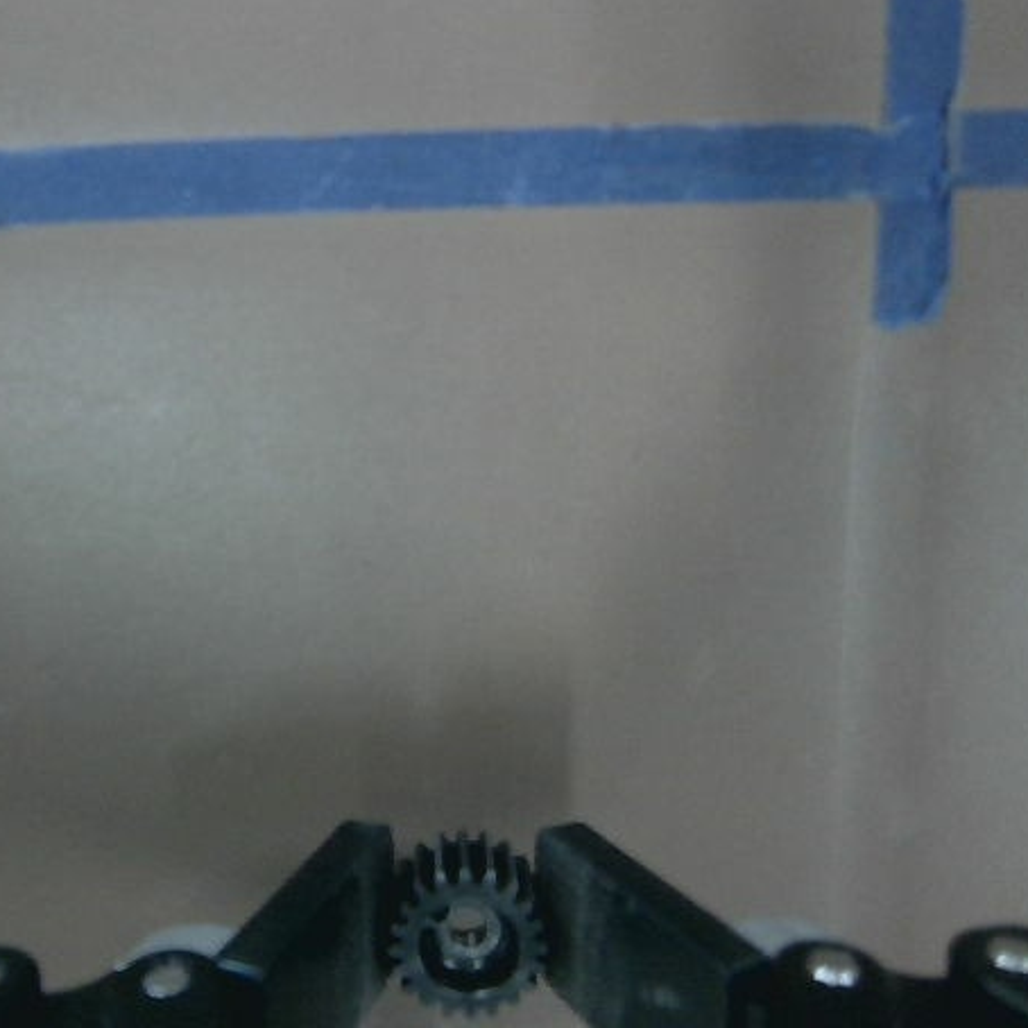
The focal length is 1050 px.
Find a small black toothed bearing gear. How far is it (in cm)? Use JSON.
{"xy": [469, 947], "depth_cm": 14.3}
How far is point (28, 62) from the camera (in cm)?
14.4
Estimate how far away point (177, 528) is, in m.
0.154
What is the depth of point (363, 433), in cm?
15.2
